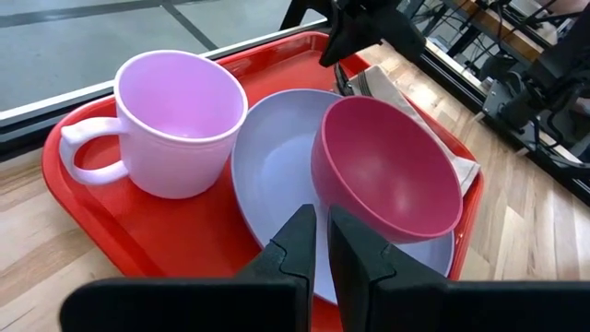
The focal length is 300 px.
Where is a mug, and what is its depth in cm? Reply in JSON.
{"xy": [181, 100], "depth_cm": 25.1}
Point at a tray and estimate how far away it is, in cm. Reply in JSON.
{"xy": [185, 238], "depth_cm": 24.3}
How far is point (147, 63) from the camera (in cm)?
21.3
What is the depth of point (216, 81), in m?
0.236
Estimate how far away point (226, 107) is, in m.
0.237
